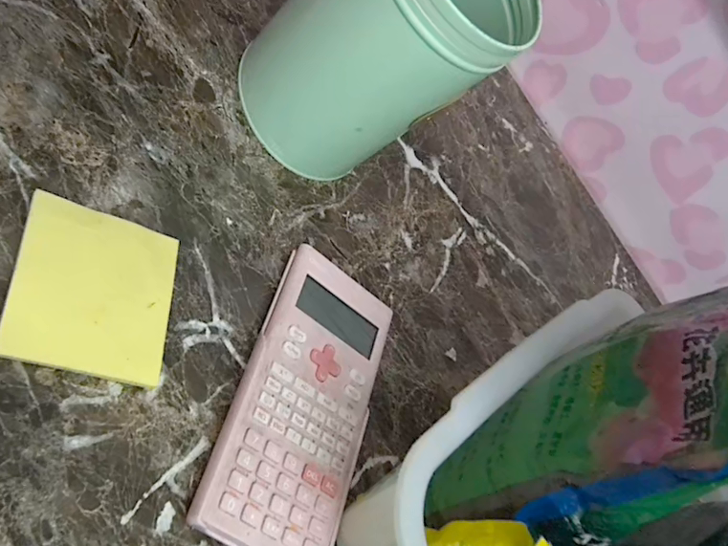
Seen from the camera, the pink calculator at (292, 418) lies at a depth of 34.5 cm.
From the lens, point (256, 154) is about 40.0 cm away.
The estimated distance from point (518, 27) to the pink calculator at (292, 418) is 23.9 cm.
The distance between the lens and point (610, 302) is 41.0 cm.
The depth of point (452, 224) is 50.9 cm.
